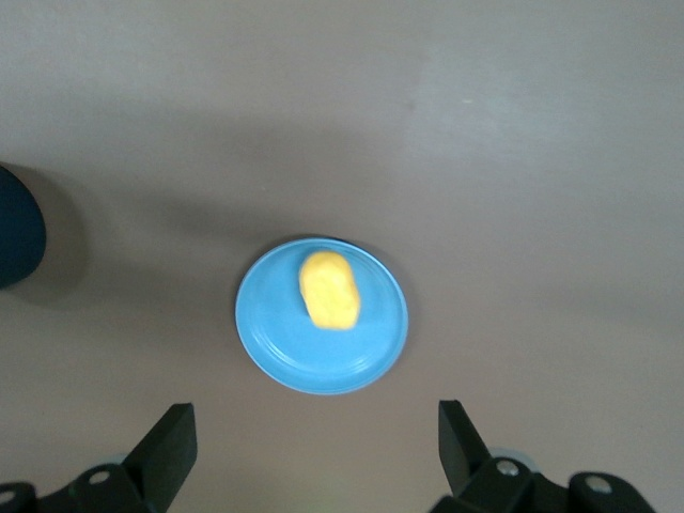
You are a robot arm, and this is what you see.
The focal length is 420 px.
The width of the potato is 56 millimetres.
Measured end to end, the potato is approximately 87 millimetres.
The real width of the light-blue plate is roughly 198 millimetres.
Between the potato and the light-blue plate, the one that lies farther from the camera is the light-blue plate.
Going straight from the light-blue plate at pixel (310, 358) to the potato at pixel (328, 289) covers 127 millimetres.
